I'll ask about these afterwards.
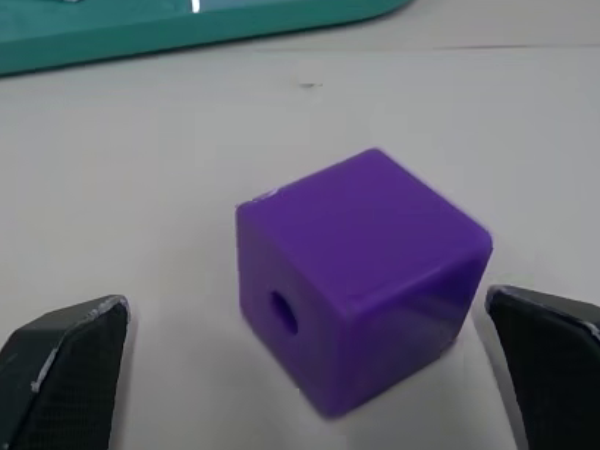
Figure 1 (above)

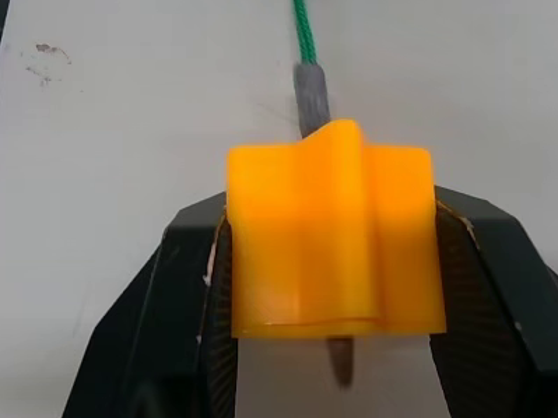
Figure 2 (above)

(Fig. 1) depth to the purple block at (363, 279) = 8.4 centimetres
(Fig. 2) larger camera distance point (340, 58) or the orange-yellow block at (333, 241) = Point (340, 58)
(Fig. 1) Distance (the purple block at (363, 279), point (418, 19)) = 17.3 centimetres
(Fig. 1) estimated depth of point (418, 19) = 22.9 centimetres
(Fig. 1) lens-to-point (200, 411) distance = 9.9 centimetres
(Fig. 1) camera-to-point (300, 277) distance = 8.5 centimetres
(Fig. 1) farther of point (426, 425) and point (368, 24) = Point (368, 24)
